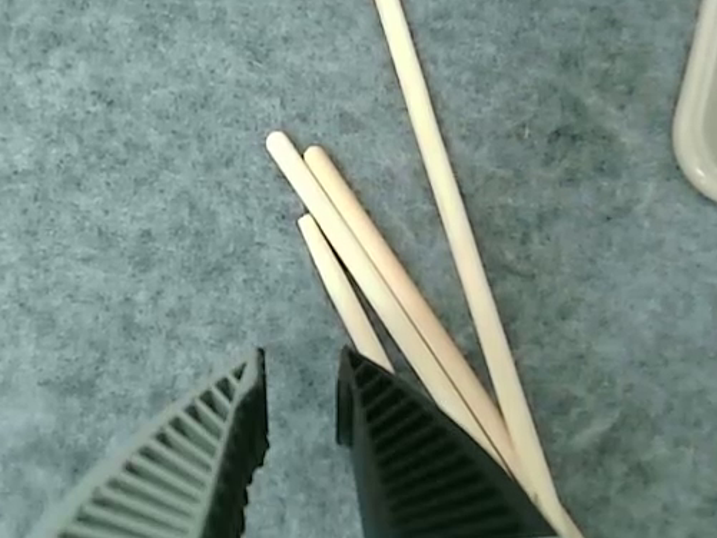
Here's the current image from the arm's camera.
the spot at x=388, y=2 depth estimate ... 7 inches.
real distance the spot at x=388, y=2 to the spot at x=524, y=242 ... 3 inches.
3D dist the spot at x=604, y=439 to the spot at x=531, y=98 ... 3 inches.
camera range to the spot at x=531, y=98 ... 7 inches.
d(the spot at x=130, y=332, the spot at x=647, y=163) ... 5 inches.
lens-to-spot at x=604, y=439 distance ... 6 inches.
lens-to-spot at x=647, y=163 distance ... 7 inches.
